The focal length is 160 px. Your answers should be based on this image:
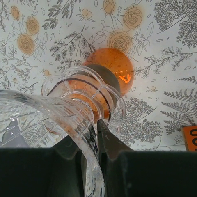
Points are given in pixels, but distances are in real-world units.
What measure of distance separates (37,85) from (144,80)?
22.2 centimetres

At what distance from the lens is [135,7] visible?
22.7 cm

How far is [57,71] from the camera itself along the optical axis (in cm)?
31.5

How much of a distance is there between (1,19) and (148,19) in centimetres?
26.9

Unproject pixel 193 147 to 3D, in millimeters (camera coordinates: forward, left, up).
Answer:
(245, -145, -74)

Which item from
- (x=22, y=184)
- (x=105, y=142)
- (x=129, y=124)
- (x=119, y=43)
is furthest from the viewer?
(x=129, y=124)

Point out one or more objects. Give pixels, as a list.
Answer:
- glass wall (96,137)
- clear glass flask (40,118)

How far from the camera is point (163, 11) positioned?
0.219 m

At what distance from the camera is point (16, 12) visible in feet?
0.929

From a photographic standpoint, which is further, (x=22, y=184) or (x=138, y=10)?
(x=138, y=10)

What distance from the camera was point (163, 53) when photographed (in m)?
0.243

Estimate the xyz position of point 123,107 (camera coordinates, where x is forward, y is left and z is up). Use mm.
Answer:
(293, -45, -16)

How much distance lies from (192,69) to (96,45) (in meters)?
0.153

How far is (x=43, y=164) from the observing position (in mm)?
39

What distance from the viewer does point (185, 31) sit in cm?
22.2

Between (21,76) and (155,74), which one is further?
(21,76)

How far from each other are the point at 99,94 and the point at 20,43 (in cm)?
23.6

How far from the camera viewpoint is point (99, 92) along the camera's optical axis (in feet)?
0.538
